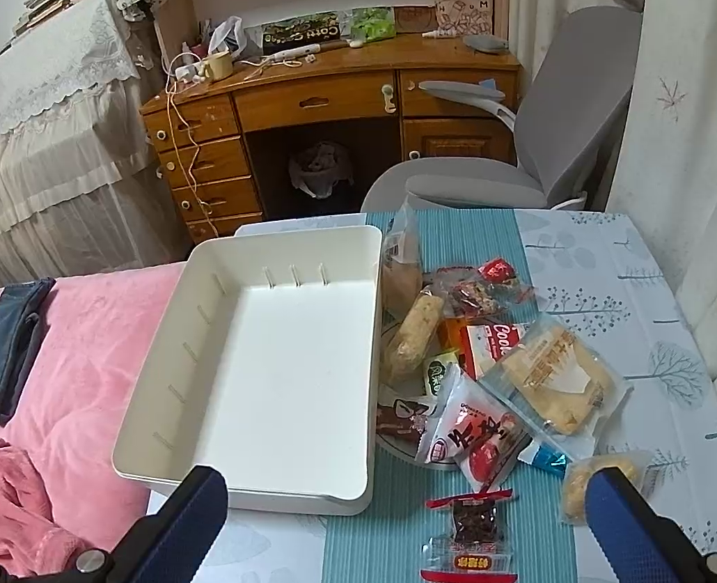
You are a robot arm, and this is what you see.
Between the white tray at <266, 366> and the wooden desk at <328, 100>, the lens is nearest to the white tray.
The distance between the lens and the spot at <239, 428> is 44.9 cm.
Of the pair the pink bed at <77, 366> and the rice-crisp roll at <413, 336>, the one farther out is the pink bed.
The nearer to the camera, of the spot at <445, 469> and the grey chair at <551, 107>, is the spot at <445, 469>.
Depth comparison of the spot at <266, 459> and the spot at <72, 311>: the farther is the spot at <72, 311>.
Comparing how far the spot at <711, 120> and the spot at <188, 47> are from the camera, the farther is the spot at <188, 47>.
